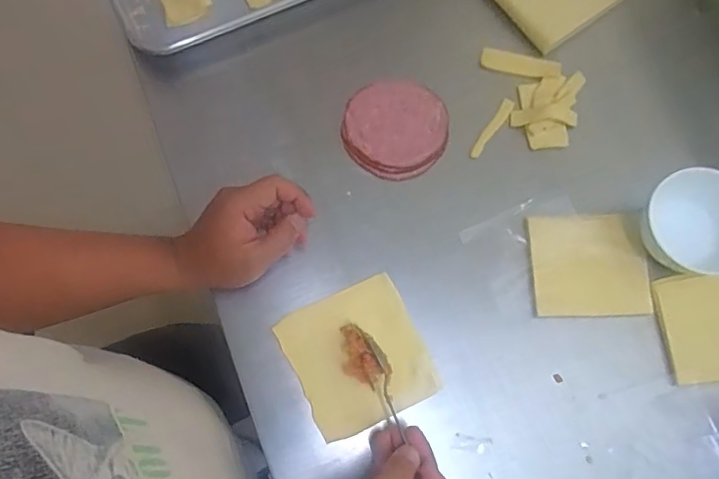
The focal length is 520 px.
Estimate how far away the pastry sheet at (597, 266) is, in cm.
50.0
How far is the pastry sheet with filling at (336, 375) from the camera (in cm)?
48.1
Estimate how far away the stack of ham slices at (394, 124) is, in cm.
53.0
